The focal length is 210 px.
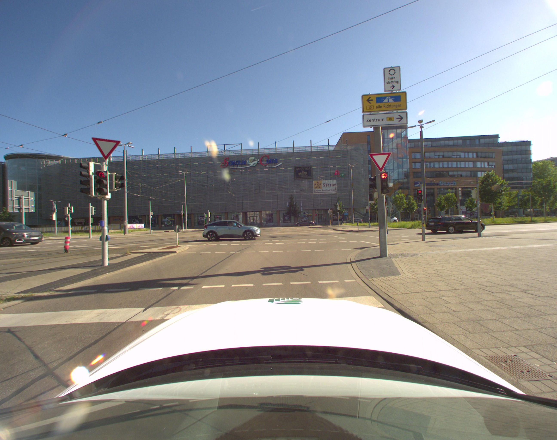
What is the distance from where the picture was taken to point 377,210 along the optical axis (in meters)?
53.8

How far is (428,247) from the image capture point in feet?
31.7

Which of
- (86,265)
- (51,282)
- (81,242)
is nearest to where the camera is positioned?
(51,282)

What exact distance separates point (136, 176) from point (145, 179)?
1160 cm

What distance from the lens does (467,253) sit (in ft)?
24.6

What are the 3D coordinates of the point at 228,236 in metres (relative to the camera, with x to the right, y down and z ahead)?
(-4.01, 1.32, 15.41)

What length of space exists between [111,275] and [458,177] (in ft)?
288

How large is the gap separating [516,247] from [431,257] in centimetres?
416

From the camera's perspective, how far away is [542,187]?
29408 mm

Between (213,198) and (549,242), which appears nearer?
(549,242)

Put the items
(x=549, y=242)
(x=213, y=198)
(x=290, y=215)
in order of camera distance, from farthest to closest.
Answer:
1. (x=213, y=198)
2. (x=290, y=215)
3. (x=549, y=242)

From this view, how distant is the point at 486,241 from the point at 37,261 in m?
20.2

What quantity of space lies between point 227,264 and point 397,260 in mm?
5798

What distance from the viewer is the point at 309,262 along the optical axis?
7.64 m

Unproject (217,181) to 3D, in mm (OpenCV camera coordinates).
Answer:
(-19964, -11138, 63775)

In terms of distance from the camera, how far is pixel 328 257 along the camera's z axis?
8.16m

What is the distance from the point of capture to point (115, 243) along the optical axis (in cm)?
1574

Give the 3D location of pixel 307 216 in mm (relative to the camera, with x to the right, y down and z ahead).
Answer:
(7479, -584, 62963)

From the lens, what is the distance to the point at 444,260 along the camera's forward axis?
6663mm

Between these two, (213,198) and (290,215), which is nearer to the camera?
(290,215)

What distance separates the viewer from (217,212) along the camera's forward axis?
64.1 m

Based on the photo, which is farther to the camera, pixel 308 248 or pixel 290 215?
pixel 290 215

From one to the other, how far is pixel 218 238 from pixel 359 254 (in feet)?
34.1
